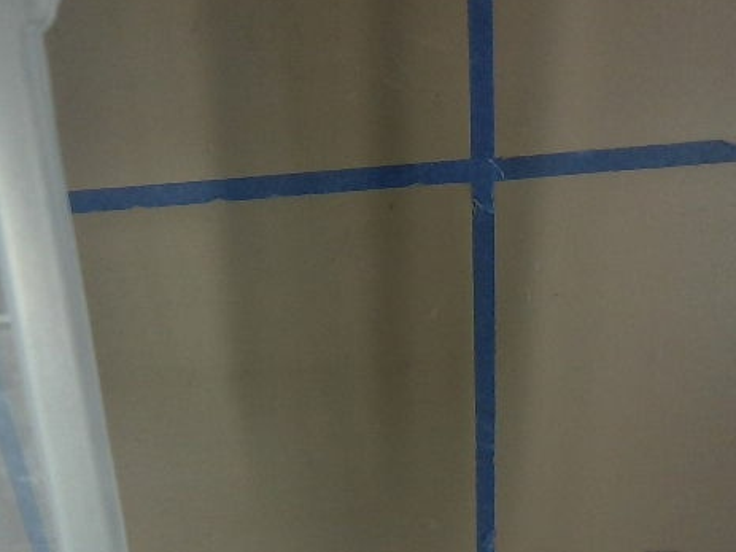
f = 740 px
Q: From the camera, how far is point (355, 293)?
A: 342 mm
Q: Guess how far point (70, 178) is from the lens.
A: 321 mm
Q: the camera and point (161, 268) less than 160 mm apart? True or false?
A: False
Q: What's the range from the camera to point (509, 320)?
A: 349 mm
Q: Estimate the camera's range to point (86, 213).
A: 326 mm
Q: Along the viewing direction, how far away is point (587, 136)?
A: 320 mm
